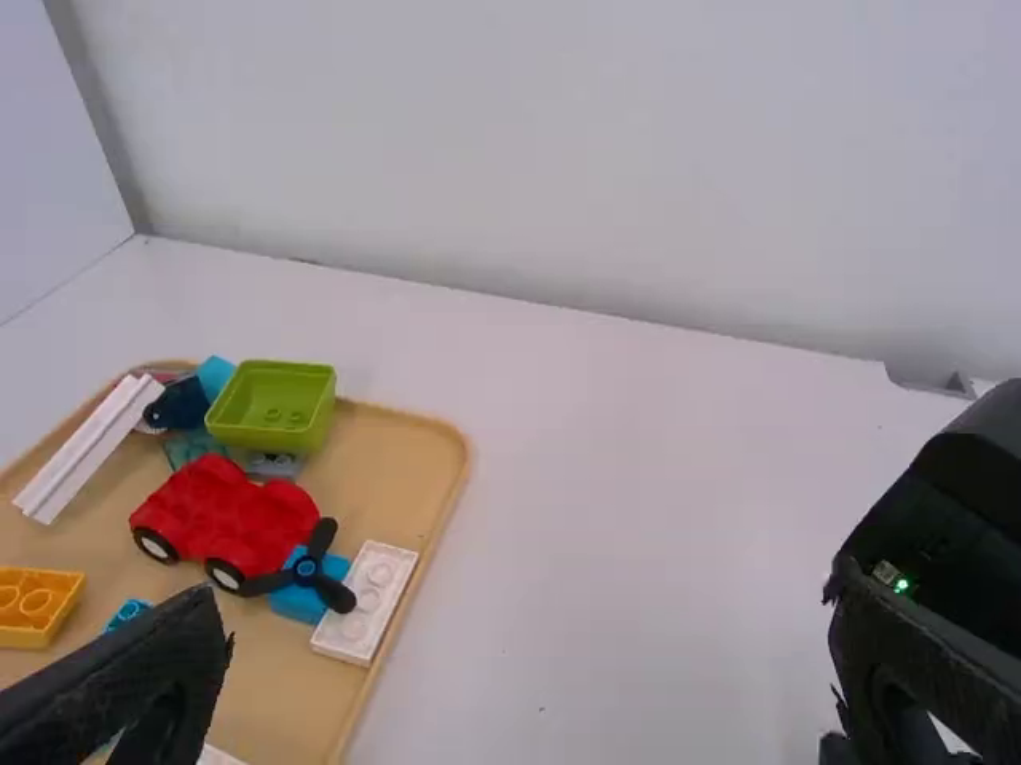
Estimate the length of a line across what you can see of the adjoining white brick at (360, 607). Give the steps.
True span ≈ 6.5 cm
Opposite edges: (337, 658), (389, 545)
Span in the image = √((389 - 337)² + (658 - 545)²) = 124 px
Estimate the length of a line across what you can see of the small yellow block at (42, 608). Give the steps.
True span ≈ 3.9 cm
Opposite edges: (42, 569), (42, 647)
Span in the image = 647 - 569 = 78 px
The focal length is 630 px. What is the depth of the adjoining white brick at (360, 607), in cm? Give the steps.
Distance from the camera = focal length × true span / span in the image = 630 × 6.5 / 124 = 33.0 cm
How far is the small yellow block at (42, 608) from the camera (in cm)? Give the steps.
Distance from the camera = focal length × true span / span in the image = 630 × 3.9 / 78 = 31.5 cm
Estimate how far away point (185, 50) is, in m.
0.519
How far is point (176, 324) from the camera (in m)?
0.518
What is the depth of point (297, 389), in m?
0.413
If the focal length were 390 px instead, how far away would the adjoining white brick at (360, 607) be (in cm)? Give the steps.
Distance from the camera = focal length × true span / span in the image = 390 × 6.5 / 124 = 20.4 cm
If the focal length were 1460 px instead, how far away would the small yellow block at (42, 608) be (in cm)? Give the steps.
Distance from the camera = focal length × true span / span in the image = 1460 × 3.9 / 78 = 73.0 cm
